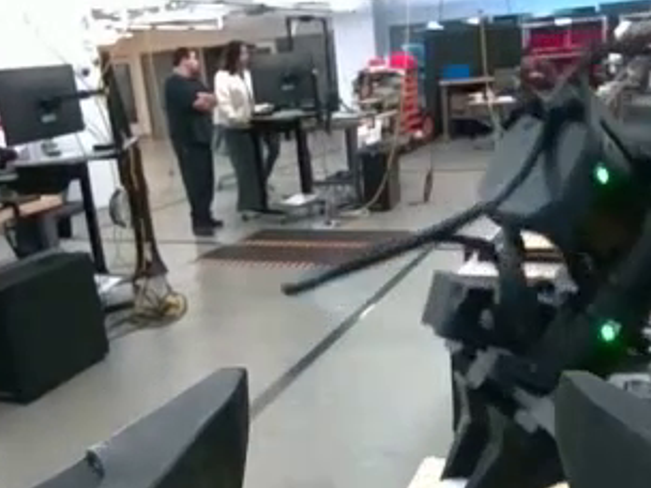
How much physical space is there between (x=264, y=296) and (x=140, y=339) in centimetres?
84.6

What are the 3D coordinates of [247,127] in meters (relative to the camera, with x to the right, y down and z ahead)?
(-0.655, -0.979, 5.964)

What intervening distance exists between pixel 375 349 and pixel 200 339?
3.377ft

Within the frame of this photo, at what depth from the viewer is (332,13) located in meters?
6.25

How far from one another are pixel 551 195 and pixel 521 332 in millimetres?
77

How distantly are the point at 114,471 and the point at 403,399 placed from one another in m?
2.93

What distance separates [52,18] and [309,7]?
2.11 meters

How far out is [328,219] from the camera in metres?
6.17

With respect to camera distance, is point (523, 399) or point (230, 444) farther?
point (523, 399)

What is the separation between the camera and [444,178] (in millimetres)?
6578

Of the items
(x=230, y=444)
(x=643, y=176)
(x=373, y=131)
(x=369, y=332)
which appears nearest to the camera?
(x=230, y=444)

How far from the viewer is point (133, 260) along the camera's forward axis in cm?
496.0

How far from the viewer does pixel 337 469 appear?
2.44 meters

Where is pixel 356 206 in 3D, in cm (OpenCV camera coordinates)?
(28.9, -33.7, 639.6)

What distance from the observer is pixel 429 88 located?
617.2 centimetres

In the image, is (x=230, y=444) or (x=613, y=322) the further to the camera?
(x=613, y=322)

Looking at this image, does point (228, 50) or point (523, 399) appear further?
point (228, 50)

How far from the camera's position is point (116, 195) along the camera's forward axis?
5.01m

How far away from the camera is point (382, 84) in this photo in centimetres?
608.2

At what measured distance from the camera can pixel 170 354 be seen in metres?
3.70

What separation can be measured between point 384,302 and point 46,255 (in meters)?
1.91

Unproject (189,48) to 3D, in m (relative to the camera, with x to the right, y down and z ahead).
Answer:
(-1.080, -1.557, 5.673)

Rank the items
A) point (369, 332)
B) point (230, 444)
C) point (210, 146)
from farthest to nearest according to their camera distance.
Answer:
point (210, 146) → point (369, 332) → point (230, 444)
